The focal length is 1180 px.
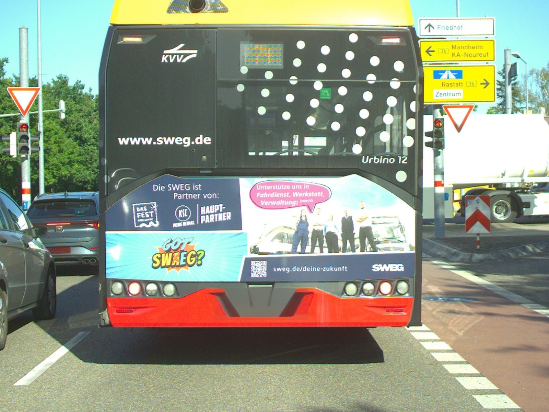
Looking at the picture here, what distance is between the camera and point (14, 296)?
11.2 meters

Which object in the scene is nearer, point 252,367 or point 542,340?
point 252,367

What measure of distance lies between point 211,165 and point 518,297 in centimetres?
809

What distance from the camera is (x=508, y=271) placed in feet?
67.1

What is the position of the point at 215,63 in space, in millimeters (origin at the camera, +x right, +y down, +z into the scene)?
(-454, -1096, 9074)

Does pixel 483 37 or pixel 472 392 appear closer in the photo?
pixel 472 392

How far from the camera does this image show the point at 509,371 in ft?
31.1

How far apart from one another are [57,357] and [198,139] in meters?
2.82

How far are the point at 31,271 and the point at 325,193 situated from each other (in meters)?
3.91

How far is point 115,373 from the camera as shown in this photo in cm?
948

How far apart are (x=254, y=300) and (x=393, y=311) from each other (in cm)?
108

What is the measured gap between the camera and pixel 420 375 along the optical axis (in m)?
9.47

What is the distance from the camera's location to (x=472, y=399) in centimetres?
842

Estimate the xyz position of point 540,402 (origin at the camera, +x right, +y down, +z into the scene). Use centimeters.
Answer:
(189, 138, 833)

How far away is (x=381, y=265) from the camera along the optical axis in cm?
910

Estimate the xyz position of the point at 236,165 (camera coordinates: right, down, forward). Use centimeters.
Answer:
(-29, -31, 905)

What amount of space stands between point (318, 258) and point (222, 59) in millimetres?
1689

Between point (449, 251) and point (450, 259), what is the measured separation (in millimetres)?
1481

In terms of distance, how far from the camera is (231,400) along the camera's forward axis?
838cm

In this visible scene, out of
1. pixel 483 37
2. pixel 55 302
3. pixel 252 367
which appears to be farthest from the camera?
pixel 483 37

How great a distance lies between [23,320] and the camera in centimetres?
1190

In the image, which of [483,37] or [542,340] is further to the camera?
[483,37]

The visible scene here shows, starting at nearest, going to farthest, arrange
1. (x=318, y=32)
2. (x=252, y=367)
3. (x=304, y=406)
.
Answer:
1. (x=304, y=406)
2. (x=318, y=32)
3. (x=252, y=367)
